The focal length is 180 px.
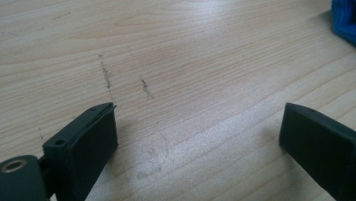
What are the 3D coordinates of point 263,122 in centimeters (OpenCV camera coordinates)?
(4.8, 1.2, 10.4)

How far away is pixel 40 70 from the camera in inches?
4.76

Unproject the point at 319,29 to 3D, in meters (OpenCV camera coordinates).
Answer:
(0.107, -0.054, 0.137)

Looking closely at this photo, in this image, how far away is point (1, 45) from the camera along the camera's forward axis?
0.429 ft

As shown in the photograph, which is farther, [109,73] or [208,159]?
[109,73]

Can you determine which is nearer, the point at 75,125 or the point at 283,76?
the point at 75,125

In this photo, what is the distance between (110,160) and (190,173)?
0.04 meters

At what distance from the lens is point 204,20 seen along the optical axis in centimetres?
14.2

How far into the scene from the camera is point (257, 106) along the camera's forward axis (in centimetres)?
10.8

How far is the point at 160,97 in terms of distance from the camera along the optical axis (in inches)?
4.37

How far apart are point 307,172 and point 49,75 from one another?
15.2 cm

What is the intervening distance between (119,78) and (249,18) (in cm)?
11.0

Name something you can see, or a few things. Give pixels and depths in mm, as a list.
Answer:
- cloth (345, 18): 127 mm

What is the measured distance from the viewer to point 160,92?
113 millimetres

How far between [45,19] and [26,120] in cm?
8.7

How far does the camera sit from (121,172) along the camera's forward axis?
91 mm

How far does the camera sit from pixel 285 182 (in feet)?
0.29
